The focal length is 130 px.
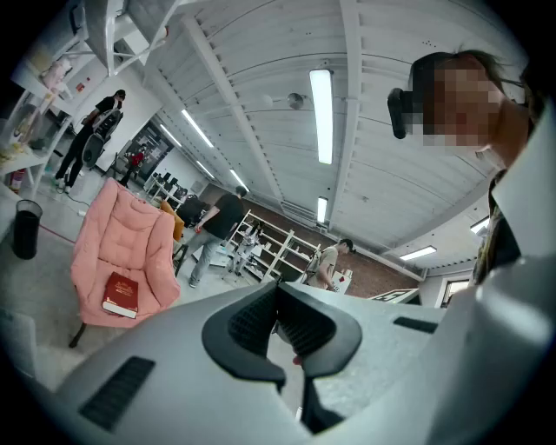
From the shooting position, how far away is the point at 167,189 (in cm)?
354.0

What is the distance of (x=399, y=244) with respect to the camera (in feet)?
8.886

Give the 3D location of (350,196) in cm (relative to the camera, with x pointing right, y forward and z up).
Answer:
(159.5, 262.2, 52.4)

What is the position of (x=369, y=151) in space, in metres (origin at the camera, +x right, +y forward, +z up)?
(1.309, 1.509, 0.984)

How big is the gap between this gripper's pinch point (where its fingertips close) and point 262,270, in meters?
4.339

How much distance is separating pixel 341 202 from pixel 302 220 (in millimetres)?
1863

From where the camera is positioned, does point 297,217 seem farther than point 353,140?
Yes

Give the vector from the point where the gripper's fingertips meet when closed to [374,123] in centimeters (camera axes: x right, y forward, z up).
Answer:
(116.1, 102.9, 122.0)

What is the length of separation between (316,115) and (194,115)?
3463mm

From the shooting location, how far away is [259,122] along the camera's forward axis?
84.10 inches

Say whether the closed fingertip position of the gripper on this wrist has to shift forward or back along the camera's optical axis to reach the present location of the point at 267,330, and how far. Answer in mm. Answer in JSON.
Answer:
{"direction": "back", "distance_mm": 24}

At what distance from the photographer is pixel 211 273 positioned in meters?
2.520

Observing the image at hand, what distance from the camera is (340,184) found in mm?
2213

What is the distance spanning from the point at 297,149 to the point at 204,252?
2393 mm

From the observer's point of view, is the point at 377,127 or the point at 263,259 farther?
the point at 263,259

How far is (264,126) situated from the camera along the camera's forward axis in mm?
2164

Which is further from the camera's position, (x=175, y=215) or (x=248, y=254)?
(x=248, y=254)

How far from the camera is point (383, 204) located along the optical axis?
85.45 inches

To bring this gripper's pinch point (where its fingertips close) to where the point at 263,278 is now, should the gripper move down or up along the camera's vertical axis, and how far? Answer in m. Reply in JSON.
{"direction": "down", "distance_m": 1.742}

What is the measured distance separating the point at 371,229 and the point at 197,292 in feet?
13.649

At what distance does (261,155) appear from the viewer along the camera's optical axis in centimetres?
293.9

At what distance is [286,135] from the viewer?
2125 mm

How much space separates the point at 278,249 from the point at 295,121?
362.1 cm

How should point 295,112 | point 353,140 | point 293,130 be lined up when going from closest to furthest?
point 353,140 → point 295,112 → point 293,130

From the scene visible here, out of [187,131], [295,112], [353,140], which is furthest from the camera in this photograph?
[187,131]

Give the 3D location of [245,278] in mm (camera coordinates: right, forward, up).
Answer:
(-911, 3496, -1647)

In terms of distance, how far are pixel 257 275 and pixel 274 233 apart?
1.546 metres
